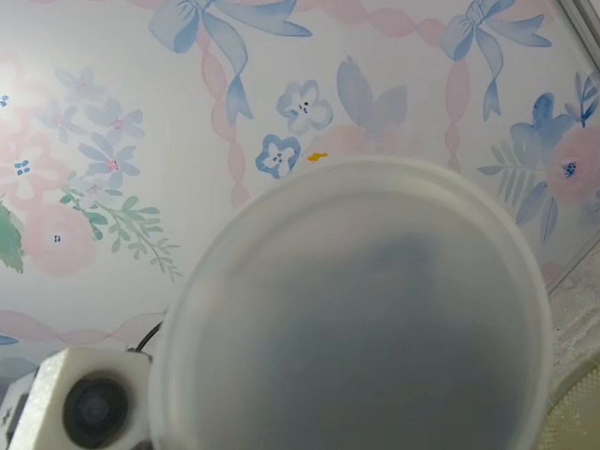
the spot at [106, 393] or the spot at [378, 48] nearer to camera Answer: spot at [106, 393]
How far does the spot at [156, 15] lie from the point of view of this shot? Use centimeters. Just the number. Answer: 58.0
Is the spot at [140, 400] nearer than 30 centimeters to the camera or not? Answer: Yes.
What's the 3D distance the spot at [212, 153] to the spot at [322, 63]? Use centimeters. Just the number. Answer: 18.1
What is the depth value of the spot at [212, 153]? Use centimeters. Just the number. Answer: 63.6
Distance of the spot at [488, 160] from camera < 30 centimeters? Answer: No.
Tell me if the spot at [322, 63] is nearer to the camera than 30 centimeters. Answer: No.
